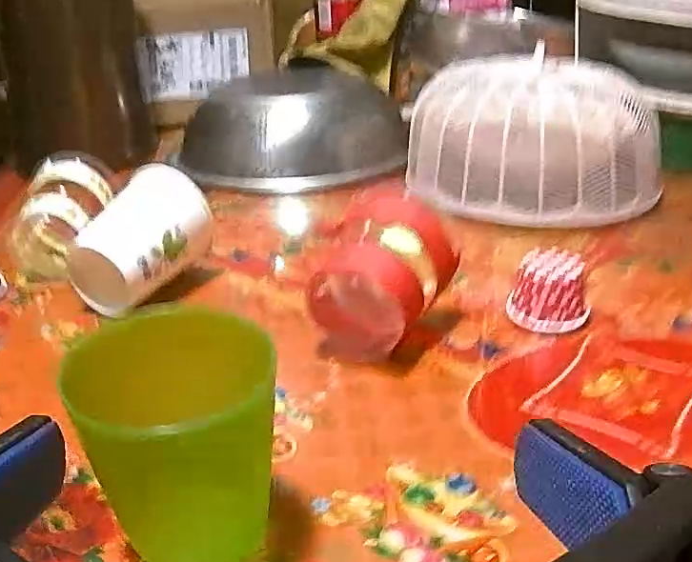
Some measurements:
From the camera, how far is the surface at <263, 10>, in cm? 77.3
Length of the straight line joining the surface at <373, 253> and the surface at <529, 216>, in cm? 19.7
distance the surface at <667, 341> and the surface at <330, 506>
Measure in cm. 22.2
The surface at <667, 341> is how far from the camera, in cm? 38.0
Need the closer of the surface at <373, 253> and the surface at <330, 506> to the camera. surface at <330, 506>
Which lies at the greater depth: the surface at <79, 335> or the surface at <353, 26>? surface at <353, 26>
